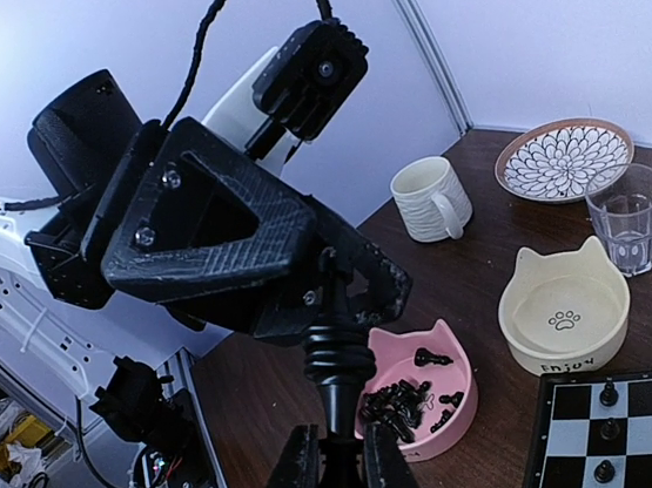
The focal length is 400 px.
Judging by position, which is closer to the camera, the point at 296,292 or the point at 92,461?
the point at 296,292

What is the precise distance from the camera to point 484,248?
1.586 ft

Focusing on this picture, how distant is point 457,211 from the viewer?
51.7 cm

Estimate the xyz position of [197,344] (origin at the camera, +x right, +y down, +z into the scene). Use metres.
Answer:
(-0.236, 0.185, 0.695)

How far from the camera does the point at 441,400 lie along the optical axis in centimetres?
33.8

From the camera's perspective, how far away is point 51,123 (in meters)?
0.173

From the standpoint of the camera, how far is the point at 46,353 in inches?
14.10

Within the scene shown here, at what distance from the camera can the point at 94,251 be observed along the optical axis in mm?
138

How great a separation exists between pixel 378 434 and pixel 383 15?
30.26 inches

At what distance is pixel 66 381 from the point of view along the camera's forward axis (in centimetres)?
37.1

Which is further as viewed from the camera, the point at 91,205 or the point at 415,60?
the point at 415,60

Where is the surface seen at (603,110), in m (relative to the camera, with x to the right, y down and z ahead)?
(0.432, -0.205, 0.493)

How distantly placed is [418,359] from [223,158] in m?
0.323

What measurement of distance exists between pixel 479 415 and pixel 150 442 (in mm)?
389

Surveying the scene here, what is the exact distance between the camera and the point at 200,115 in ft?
1.909

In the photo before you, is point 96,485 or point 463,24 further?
point 463,24

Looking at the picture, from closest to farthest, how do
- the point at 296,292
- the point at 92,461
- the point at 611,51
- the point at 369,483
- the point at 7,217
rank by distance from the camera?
the point at 369,483
the point at 296,292
the point at 7,217
the point at 611,51
the point at 92,461

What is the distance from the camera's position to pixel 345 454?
8.6 cm

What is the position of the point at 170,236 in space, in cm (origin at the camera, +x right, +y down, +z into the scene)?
(-5.3, -0.2, 13.1)

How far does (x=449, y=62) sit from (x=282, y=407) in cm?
68.9

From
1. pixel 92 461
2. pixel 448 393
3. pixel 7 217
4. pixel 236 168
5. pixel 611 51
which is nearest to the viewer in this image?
pixel 236 168

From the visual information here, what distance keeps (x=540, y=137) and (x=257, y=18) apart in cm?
49.7

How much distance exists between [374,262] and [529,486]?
0.243 m
